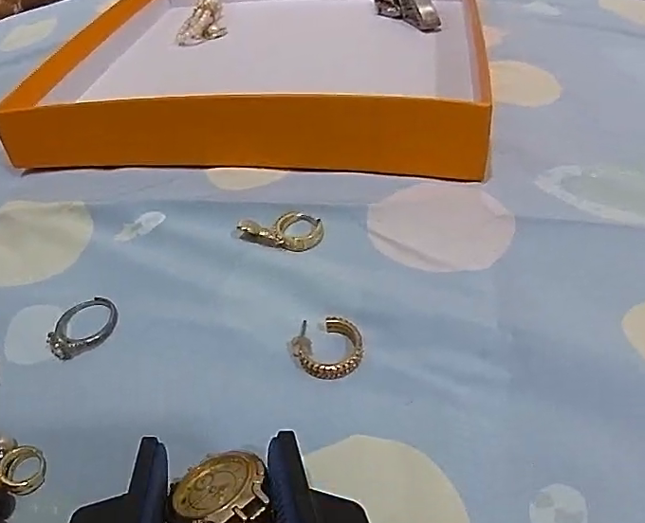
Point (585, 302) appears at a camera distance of 16.4 centimeters.
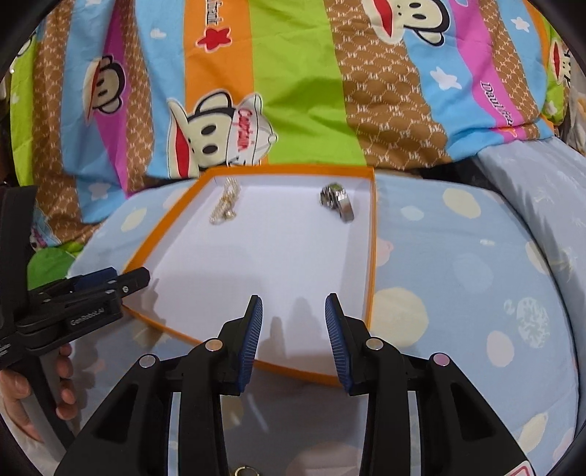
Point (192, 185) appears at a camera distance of 25.2 centimeters.
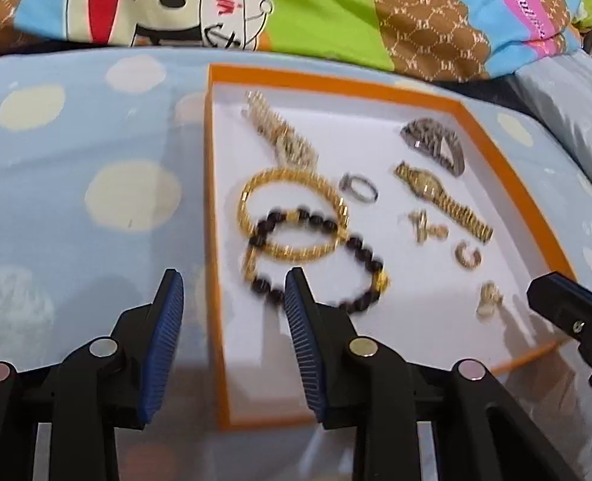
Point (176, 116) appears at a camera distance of 21.5 centimeters.
